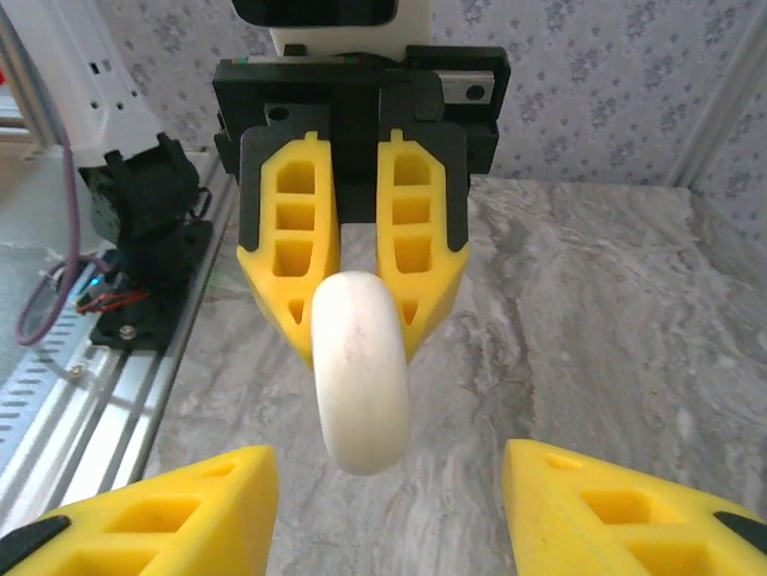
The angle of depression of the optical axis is 42°.
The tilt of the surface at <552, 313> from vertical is 90°.
